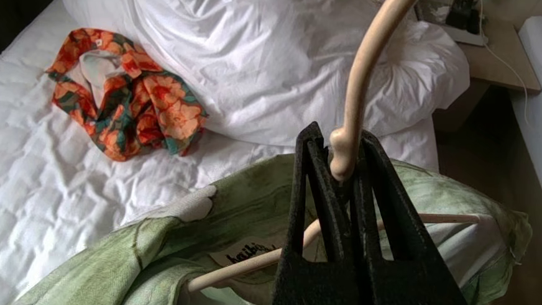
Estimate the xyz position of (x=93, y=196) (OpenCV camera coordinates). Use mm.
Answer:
(-369, 93, 878)

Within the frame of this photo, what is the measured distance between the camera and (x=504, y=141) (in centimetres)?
179.1

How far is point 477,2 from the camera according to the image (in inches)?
61.21

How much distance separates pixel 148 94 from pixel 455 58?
0.871 m

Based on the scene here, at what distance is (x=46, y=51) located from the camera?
1.117 meters

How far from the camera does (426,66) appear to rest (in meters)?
1.068

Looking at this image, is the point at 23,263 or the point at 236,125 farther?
the point at 236,125

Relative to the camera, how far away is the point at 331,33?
0.931 meters

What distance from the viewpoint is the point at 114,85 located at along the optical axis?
35.82 inches

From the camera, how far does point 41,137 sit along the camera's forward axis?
950 millimetres

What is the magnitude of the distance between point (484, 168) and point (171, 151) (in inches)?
59.91

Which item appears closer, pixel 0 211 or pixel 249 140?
pixel 0 211

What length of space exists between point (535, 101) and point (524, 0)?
45.7 centimetres

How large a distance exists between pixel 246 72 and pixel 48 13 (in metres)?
0.701

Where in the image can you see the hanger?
[373,46]

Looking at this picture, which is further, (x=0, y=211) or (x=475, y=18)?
(x=475, y=18)

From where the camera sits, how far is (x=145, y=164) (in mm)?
940

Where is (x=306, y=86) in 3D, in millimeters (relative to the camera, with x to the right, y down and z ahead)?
(83, -152, 920)
